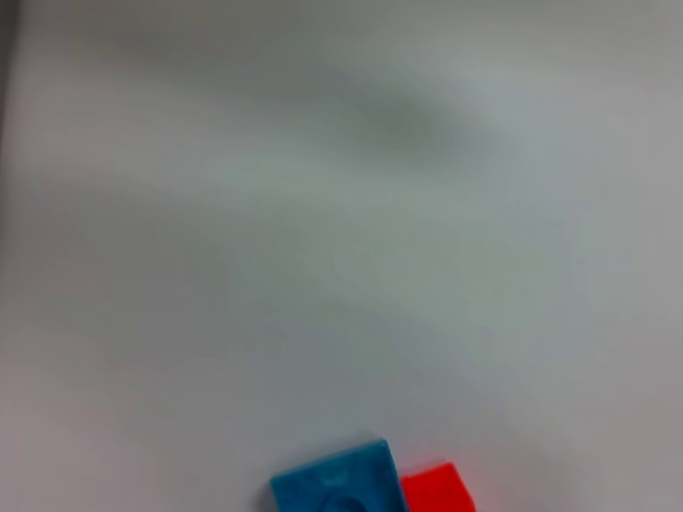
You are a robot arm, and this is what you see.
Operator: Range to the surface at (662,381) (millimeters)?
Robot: The surface at (662,381) sits about 195 mm away.
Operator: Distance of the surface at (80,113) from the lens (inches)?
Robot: The surface at (80,113) sits about 7.9 in away.
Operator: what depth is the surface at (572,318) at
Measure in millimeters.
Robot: I'd estimate 197 mm.
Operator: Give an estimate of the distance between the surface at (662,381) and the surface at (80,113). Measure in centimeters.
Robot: I get 17.8 cm.
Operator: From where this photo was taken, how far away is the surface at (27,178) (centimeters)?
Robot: Its depth is about 19.7 cm.
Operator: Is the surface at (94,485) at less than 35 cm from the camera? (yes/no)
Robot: yes
